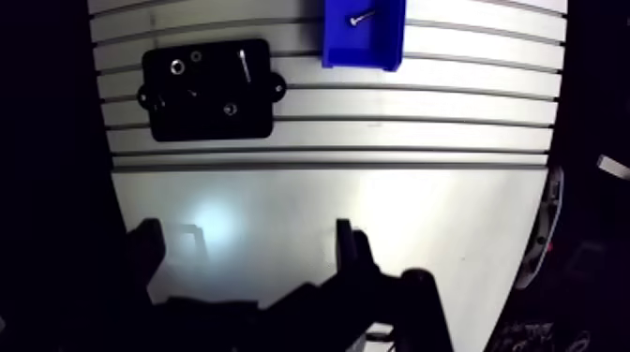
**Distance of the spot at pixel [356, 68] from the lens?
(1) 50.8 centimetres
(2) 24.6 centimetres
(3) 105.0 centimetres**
1

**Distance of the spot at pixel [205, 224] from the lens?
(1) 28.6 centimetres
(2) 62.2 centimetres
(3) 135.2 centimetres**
2

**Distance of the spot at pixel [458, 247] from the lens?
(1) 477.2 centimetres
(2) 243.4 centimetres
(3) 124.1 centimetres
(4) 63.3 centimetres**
4

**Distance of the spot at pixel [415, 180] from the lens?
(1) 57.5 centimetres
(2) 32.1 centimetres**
1

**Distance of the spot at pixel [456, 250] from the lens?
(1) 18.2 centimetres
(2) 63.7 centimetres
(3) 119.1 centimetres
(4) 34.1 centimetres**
2

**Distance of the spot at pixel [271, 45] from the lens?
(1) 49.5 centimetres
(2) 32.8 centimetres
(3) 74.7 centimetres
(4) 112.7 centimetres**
1

